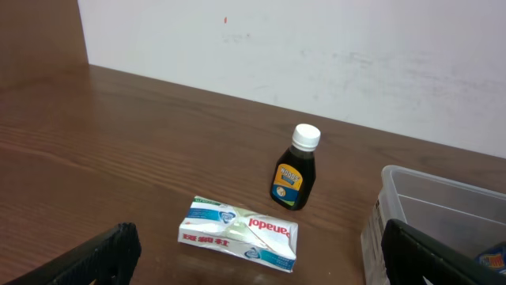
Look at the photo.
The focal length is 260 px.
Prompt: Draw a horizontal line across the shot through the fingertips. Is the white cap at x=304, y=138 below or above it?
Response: above

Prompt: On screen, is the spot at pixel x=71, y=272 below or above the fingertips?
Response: below

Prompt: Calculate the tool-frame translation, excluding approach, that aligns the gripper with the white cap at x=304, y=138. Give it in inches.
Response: right by 2.2 inches / down by 2.0 inches

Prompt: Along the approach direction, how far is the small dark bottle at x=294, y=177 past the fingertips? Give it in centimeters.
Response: 19.3 centimeters

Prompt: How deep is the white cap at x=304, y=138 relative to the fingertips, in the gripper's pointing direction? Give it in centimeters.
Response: 19.2 centimeters

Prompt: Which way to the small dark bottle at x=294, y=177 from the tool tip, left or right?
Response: right

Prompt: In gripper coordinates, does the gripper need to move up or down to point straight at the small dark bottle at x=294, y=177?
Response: down

